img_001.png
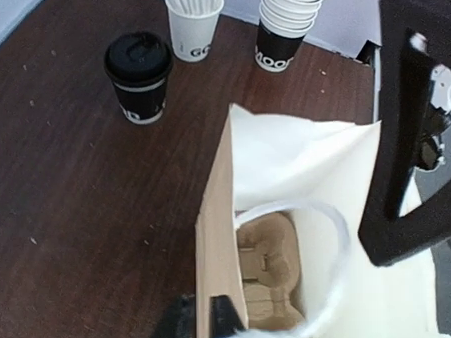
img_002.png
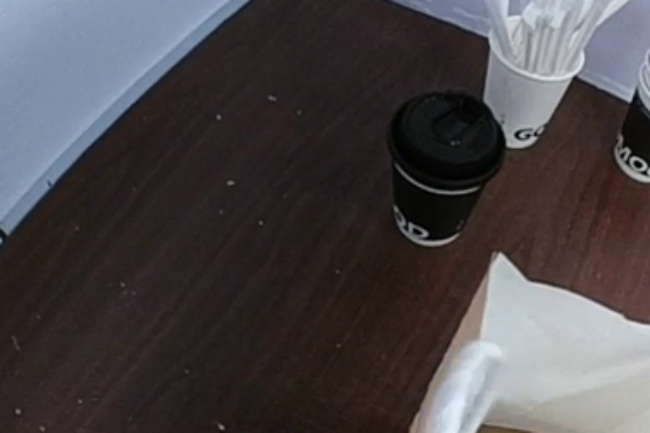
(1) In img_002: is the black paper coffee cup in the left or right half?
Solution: right
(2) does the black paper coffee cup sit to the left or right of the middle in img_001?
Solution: left
